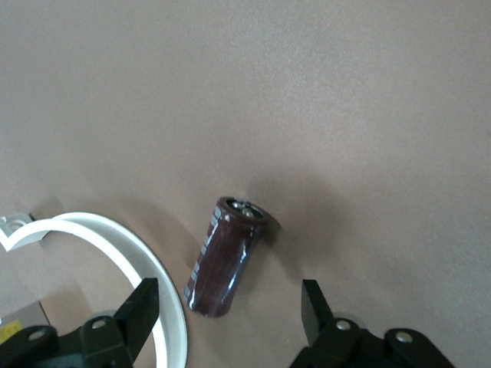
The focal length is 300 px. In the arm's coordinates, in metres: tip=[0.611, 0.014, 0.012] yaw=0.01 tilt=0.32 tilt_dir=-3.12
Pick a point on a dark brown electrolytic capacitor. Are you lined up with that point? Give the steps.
Dark brown electrolytic capacitor: pixel (226, 257)
Where the gripper would land: (229, 299)
Error right in the picture ≈ 0.003 m
Error up in the picture ≈ 0.028 m
Picture right, in the arm's axes = (cos(yaw), sin(yaw)) = (cos(0.01), sin(0.01)) = (1.000, 0.010)
Picture up, in the arm's axes = (-sin(yaw), cos(yaw)) = (-0.010, 1.000)
Move = error right × picture right + error up × picture up = 0.003 × (1.000, 0.010) + 0.028 × (-0.010, 1.000) = (0.003, 0.028) m
Goal = tip + move = (0.611, 0.014) + (0.003, 0.028) = (0.614, 0.042) m
Length of the move = √(0.003² + 0.028²) = 0.028 m
Lined up (within 0.02 m)? 0.028 ≥ 0.02, so no
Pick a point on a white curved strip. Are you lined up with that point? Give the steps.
White curved strip: pixel (146, 261)
Where the gripper would land: (229, 299)
Error right in the picture ≈ -0.062 m
Error up in the picture ≈ 0.013 m
Picture right, in the arm's axes = (cos(yaw), sin(yaw)) = (cos(0.01), sin(0.01)) = (1.000, 0.010)
Picture up, in the arm's axes = (-sin(yaw), cos(yaw)) = (-0.010, 1.000)
Move = error right × picture right + error up × picture up = -0.062 × (1.000, 0.010) + 0.013 × (-0.010, 1.000) = (-0.062, 0.012) m
Goal = tip + move = (0.611, 0.014) + (-0.062, 0.012) = (0.549, 0.026) m
Length of the move = √((-0.062)² + 0.012²) = 0.063 m
Lined up (within 0.02 m)? 0.063 ≥ 0.02, so no
